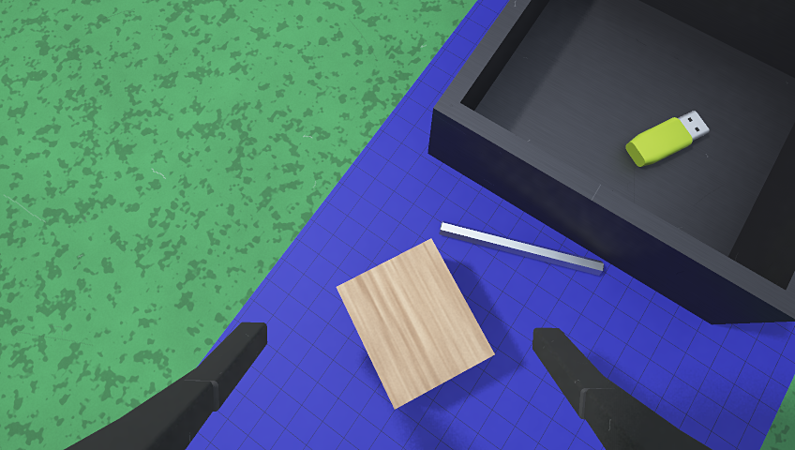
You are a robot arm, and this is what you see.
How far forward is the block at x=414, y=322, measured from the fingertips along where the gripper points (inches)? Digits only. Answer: 1.1
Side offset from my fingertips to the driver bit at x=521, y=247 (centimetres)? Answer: right: 5.6
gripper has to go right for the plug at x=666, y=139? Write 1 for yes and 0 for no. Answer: 1
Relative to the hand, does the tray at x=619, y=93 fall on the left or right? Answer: right
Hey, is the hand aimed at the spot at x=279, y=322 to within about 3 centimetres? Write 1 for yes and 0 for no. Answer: 0
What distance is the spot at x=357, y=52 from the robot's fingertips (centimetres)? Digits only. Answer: 16.4
